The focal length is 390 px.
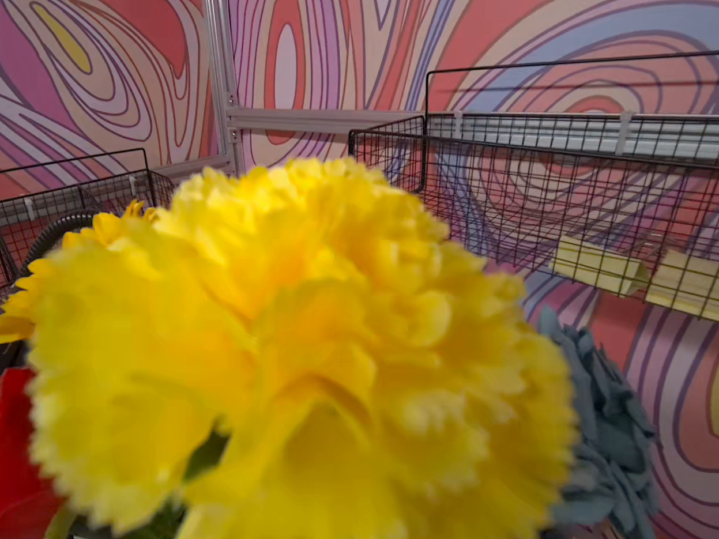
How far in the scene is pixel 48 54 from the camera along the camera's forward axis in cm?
48.1

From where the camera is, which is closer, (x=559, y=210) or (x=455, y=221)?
(x=559, y=210)

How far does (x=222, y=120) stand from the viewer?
2.356ft

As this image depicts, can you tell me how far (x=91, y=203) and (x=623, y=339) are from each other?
0.738m

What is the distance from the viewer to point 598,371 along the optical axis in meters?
0.191

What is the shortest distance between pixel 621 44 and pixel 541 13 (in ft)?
0.265

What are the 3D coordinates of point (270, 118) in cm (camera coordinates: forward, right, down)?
(66.8, -16.3, -25.3)

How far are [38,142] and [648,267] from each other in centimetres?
71.0

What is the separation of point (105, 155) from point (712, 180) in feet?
2.465

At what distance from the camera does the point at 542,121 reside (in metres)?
0.424

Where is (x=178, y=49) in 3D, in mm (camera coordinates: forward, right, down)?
(627, -319, -362)

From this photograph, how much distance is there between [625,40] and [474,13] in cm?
15.1

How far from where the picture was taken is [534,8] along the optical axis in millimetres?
431

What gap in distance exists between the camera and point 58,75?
0.496m

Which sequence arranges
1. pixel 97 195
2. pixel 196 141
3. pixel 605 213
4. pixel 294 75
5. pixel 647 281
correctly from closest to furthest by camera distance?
pixel 647 281 → pixel 605 213 → pixel 97 195 → pixel 294 75 → pixel 196 141

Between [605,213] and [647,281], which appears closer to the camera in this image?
[647,281]

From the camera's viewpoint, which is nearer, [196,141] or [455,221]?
[455,221]

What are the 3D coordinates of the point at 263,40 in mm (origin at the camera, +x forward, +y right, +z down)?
(641, -169, -372)

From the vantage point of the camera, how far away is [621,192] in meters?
0.441

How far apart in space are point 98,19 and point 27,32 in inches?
3.95

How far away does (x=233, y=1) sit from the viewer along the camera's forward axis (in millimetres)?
648

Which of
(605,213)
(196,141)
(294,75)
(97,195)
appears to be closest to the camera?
(605,213)

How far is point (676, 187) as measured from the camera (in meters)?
0.415
